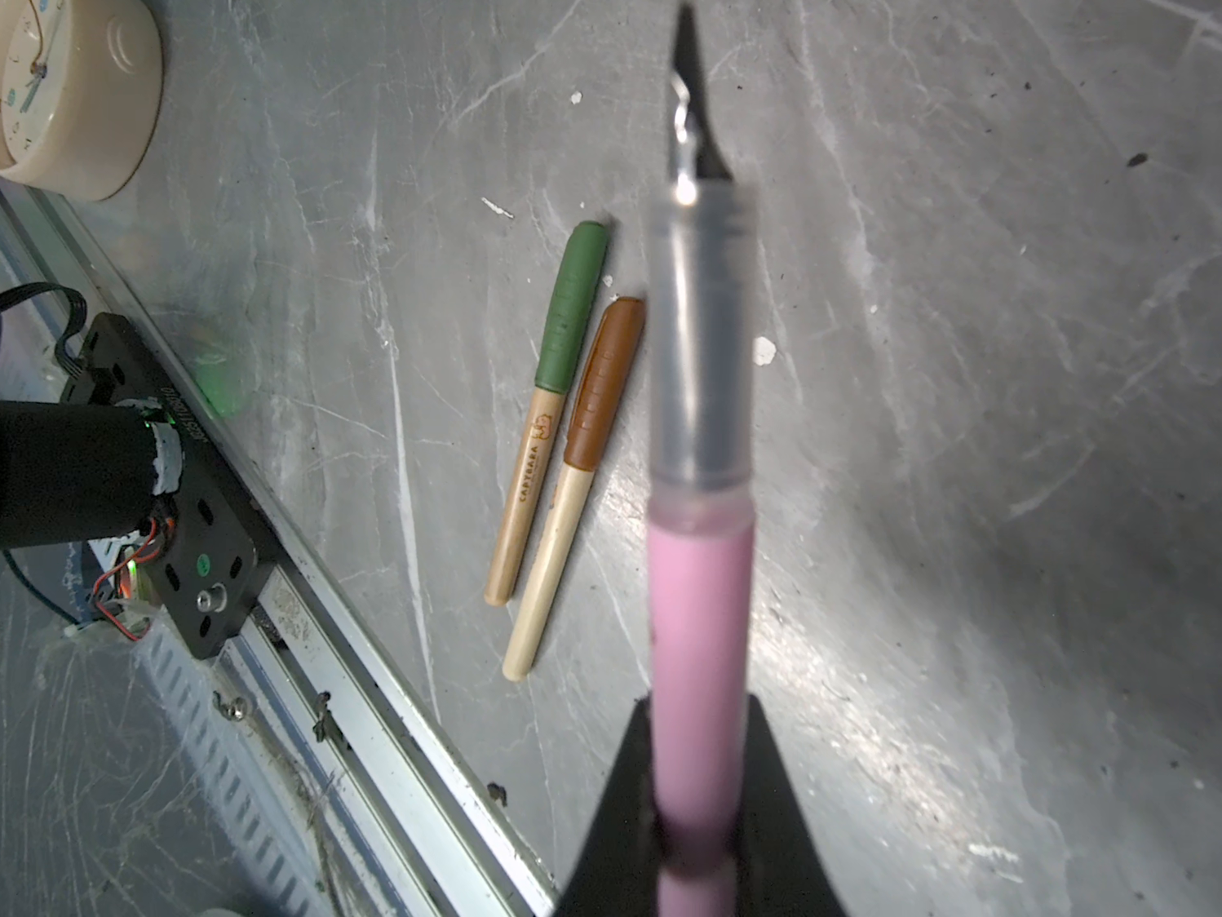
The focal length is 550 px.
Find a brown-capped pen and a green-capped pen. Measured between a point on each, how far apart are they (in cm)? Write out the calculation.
Brown-capped pen: at (621, 327), depth ≈ 18.8 cm
Green-capped pen: at (588, 241), depth ≈ 19.4 cm
Gap in the image plane ≈ 3.2 cm
Depth gap = 19.4 - 18.8 = 0.6 cm
Total distance = √(gap in the image plane² + depth gap²) = √(3.2² + 0.6²) = 3.3 cm
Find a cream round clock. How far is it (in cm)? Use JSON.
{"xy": [66, 55], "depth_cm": 29.4}
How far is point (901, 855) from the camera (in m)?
0.158
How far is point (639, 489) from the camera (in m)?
0.195
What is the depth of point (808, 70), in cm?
17.9
